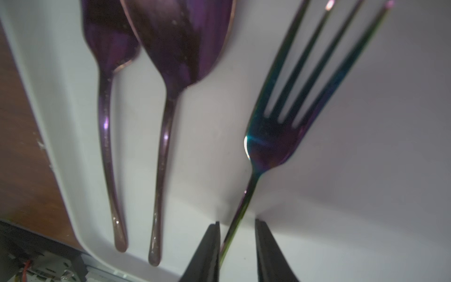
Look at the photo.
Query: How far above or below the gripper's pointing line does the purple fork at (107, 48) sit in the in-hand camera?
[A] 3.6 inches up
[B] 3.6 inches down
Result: A
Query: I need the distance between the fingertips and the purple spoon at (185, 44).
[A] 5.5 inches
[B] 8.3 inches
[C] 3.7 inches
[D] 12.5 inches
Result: C
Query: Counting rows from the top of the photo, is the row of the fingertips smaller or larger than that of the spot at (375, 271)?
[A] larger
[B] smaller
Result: B
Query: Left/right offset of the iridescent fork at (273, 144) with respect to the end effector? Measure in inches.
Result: 0.7 inches to the right
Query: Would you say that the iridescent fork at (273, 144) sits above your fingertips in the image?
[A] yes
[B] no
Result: A
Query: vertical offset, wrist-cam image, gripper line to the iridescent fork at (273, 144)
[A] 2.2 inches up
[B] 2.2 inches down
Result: A
